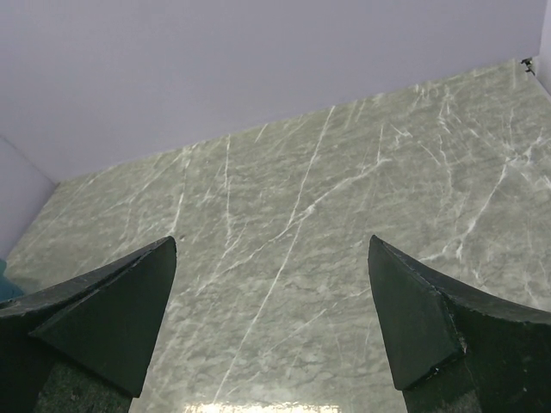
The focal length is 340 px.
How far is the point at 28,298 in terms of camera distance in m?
0.081

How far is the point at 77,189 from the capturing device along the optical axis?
866mm

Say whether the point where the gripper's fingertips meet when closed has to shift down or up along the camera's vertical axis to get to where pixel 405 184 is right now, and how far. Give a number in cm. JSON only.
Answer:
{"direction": "up", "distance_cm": 4.9}

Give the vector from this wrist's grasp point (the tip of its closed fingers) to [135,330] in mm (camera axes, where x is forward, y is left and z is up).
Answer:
(-40, 43, -23)

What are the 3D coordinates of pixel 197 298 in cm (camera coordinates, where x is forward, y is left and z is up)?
(49.4, 12.4, -13.7)

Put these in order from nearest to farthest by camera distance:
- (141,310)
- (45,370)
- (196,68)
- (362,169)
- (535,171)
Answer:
(45,370) → (141,310) → (535,171) → (362,169) → (196,68)

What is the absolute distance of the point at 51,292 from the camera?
0.087 m

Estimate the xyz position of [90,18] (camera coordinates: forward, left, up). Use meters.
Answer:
(0.610, 0.350, 0.341)

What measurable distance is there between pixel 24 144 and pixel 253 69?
66.3cm

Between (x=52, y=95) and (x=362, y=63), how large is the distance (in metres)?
0.672

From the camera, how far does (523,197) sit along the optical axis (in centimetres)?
41.4

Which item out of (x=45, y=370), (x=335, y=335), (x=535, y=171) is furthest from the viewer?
(x=535, y=171)

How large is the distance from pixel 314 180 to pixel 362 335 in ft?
0.890

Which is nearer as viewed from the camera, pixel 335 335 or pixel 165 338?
pixel 335 335

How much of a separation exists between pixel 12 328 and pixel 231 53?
653 millimetres

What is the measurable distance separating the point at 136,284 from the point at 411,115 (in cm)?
58.0

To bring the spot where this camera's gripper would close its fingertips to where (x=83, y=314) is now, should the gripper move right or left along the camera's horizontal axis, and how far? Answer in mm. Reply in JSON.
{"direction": "left", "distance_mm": 43}

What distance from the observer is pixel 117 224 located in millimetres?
696

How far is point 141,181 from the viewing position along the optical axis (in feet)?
2.529

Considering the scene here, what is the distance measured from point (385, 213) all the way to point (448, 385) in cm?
41.0

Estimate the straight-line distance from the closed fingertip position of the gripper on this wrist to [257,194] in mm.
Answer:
451

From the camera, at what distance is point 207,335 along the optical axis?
44.8cm

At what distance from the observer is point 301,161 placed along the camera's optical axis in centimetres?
61.3

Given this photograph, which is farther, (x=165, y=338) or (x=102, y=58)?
(x=102, y=58)

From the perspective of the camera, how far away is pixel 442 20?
558 mm

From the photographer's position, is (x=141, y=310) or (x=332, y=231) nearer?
(x=141, y=310)

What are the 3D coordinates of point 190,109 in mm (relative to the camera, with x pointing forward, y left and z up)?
(736, 200, 208)
